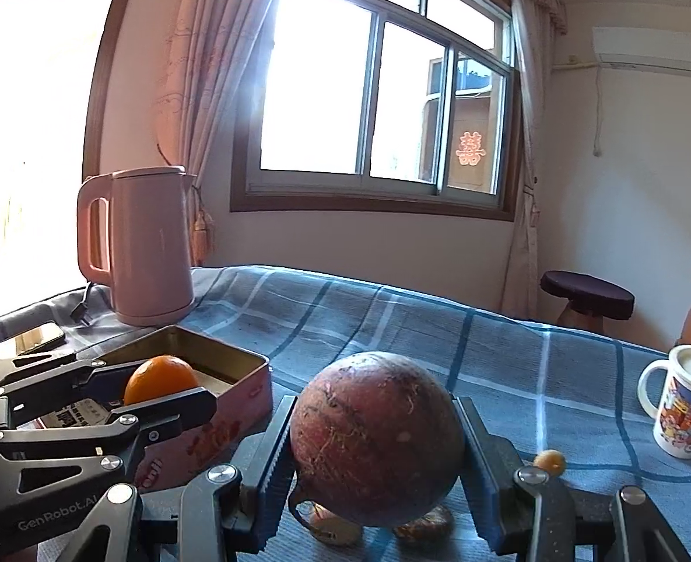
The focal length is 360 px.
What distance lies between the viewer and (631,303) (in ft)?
4.86

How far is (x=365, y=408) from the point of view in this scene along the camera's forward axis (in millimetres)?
80

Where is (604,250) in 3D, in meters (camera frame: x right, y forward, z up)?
(1.706, 1.917, 0.241)

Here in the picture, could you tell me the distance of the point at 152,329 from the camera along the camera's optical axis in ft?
1.49

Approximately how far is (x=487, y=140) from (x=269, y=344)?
2176mm

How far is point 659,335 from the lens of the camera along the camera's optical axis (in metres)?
1.60

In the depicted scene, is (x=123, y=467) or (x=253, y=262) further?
(x=253, y=262)

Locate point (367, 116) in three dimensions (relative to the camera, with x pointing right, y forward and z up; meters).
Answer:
(0.086, 1.505, 0.749)

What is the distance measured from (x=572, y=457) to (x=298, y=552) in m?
0.25

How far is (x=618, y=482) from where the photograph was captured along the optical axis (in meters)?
0.20

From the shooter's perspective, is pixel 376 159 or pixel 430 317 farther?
pixel 376 159

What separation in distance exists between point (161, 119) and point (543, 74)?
7.650 ft

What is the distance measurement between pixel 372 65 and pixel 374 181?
0.57m

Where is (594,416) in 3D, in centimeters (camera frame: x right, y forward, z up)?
(27.0, 29.9, -14.3)

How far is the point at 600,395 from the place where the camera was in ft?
1.04

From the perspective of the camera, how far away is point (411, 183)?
175.5cm

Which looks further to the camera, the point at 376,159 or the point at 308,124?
the point at 376,159

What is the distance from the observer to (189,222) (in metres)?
1.07

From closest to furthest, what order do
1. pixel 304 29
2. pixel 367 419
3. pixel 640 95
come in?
pixel 367 419 < pixel 304 29 < pixel 640 95

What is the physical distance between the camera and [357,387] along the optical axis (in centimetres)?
8.4

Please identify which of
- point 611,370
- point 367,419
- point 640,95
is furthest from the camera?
point 640,95

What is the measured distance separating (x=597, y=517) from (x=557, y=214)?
8.625ft

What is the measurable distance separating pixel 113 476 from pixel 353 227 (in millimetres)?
1496
